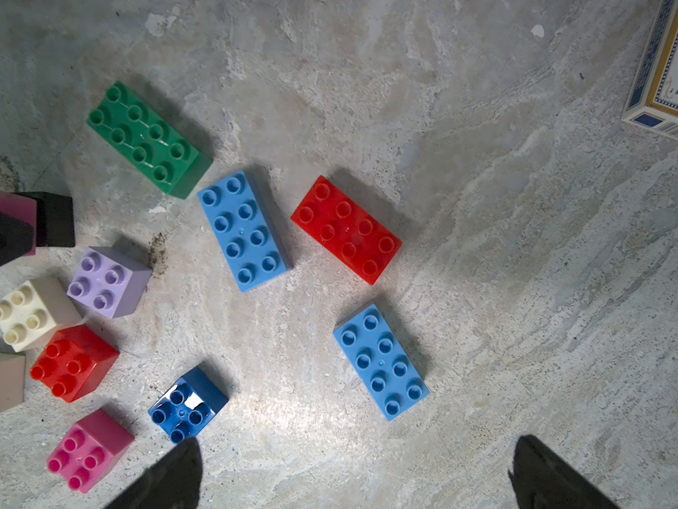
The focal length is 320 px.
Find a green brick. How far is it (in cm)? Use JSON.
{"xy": [123, 118], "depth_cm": 18.8}
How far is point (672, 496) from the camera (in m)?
0.213
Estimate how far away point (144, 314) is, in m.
0.213
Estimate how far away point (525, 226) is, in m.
0.207
